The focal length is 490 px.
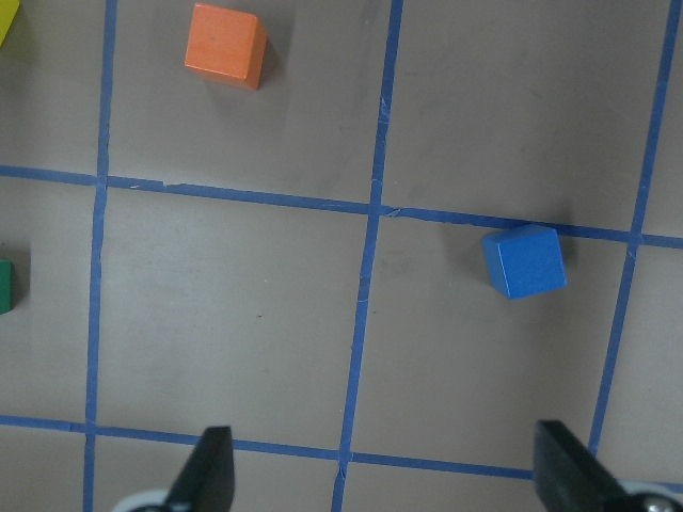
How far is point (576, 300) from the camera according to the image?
453 mm

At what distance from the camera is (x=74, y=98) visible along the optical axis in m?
0.430

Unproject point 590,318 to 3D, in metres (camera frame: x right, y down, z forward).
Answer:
(0.224, 0.061, 0.455)

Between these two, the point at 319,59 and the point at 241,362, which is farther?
the point at 241,362

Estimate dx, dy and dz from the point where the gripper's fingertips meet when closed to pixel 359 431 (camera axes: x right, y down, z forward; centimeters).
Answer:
(0.0, 11.1, 31.1)

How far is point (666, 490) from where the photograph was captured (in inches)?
18.78

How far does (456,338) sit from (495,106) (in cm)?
21.2

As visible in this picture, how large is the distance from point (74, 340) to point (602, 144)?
20.19 inches

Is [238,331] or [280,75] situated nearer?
[280,75]

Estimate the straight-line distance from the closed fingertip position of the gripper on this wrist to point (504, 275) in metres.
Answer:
0.269

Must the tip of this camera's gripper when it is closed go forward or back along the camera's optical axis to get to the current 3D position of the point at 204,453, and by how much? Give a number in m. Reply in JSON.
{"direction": "back", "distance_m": 0.033}

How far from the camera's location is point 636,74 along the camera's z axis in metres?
0.426

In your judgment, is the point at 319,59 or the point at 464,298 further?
the point at 464,298

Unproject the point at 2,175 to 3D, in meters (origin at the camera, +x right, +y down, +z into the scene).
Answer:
(-0.309, -0.069, 0.439)

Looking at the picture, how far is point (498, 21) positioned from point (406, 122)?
114 millimetres

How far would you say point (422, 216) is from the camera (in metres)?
0.443

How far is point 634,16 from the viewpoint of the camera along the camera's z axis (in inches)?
16.51

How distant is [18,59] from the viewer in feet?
1.397

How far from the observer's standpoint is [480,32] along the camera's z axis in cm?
42.2

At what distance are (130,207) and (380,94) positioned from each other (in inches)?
9.60

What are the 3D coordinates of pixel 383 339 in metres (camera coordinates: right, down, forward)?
(0.033, 0.081, 0.459)

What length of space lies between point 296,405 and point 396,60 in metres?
0.327

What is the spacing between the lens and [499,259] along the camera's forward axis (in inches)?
15.76

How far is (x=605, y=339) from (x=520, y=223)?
13.8 centimetres

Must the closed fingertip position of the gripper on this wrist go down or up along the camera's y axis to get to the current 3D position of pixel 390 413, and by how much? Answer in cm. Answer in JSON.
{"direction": "down", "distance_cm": 9.3}
